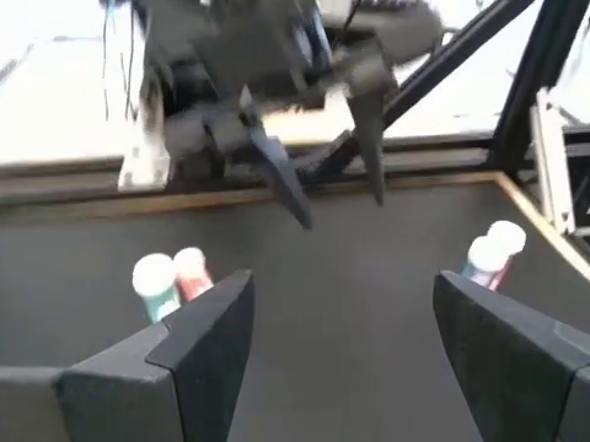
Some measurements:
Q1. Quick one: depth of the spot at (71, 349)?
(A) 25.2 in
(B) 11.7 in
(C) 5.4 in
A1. B

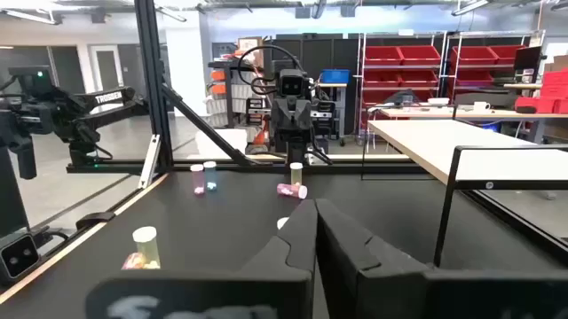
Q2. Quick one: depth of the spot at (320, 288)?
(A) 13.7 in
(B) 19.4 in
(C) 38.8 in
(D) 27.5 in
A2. A

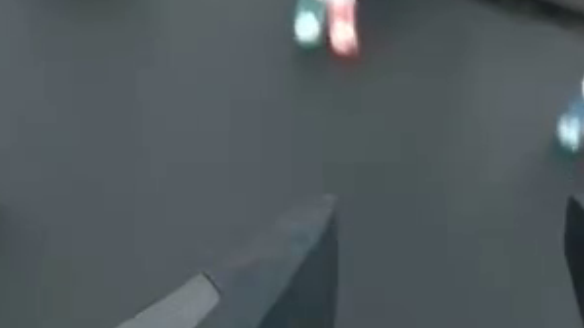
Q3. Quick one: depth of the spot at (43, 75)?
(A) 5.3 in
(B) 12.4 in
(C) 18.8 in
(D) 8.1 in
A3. C

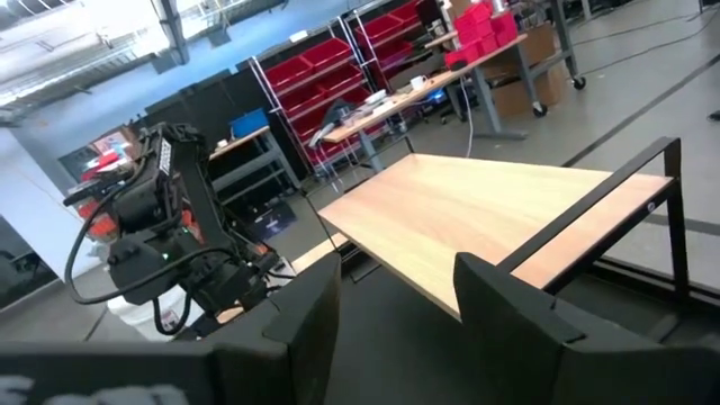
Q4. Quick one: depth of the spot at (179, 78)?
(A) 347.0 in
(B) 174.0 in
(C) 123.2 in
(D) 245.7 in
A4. B

